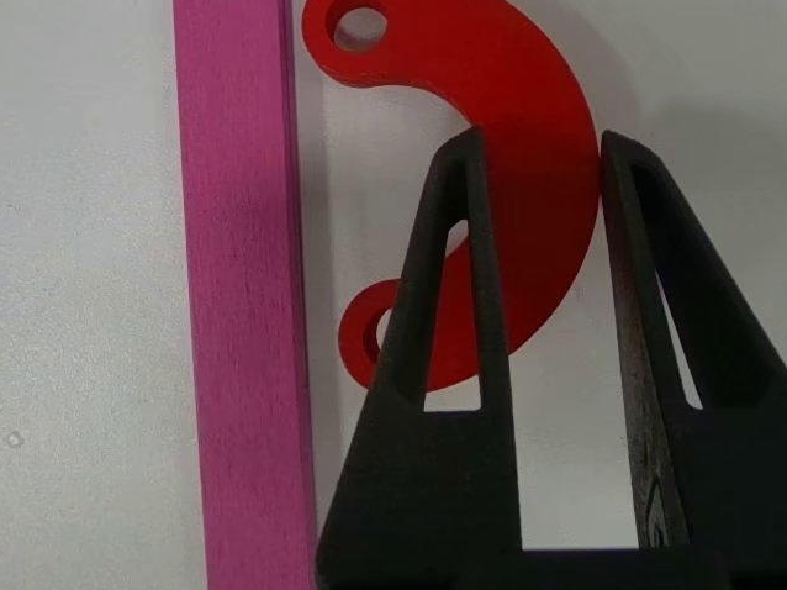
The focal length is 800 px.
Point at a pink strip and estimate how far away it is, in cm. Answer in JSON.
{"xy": [239, 249], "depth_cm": 13.7}
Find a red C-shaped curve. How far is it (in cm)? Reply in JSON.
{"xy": [498, 58], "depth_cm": 12.4}
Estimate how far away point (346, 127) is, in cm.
14.2
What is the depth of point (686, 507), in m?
0.070
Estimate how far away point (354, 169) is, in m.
0.142
